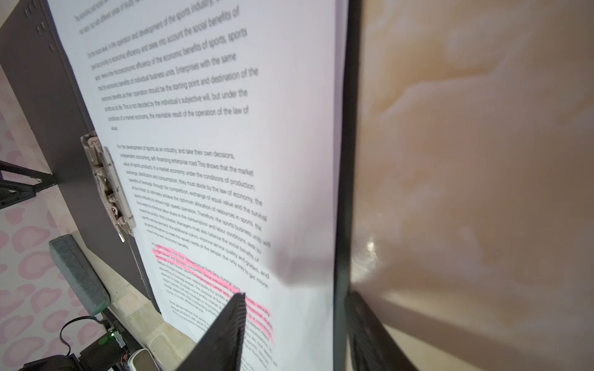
How much more must the gripper move forward for its fingers to be level with the metal clip? Answer: 10.0 cm.
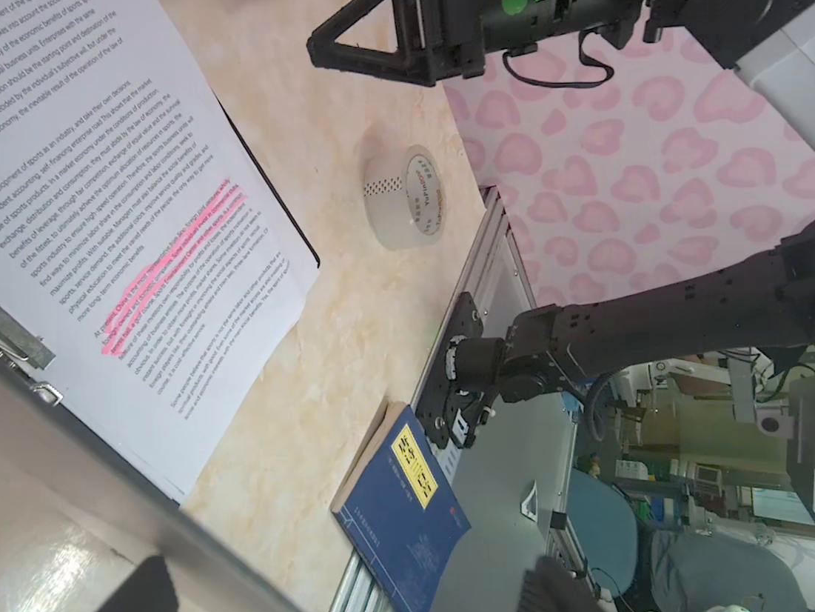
How much more must the gripper move forward for its fingers to be level with the dark blue book? Answer: 29.2 cm.
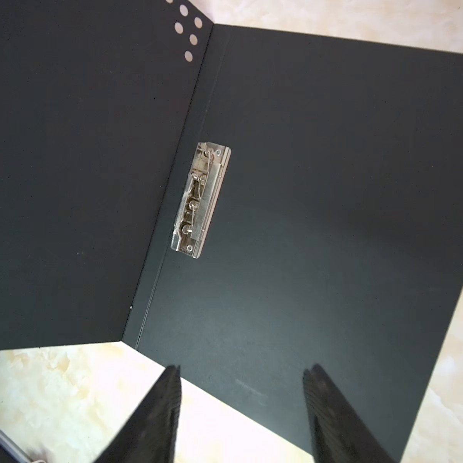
How much more must the gripper move forward for its fingers to be level with the metal clip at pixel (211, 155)? Answer: 17.9 cm.
